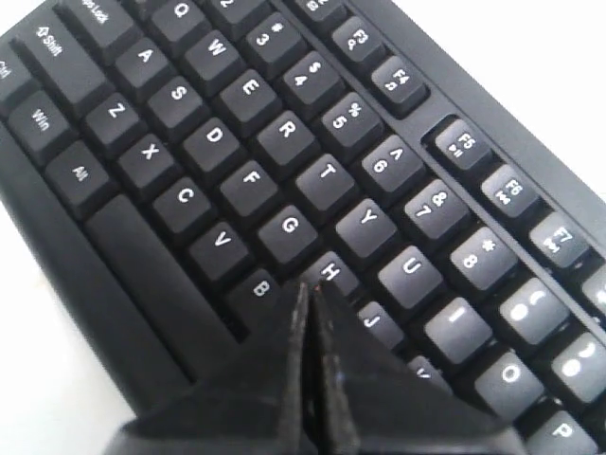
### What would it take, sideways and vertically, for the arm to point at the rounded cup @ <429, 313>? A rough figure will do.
Not in view.

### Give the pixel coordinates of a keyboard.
<219, 142>

